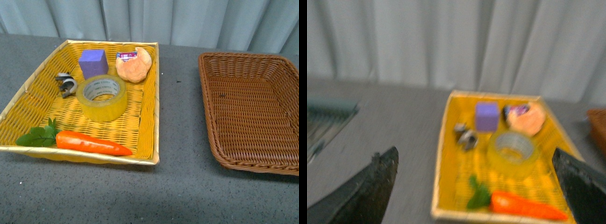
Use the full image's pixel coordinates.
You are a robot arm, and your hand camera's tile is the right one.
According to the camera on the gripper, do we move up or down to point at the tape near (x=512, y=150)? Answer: Down
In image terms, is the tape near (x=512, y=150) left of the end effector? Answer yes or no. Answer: No
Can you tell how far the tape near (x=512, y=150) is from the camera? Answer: 46.6cm
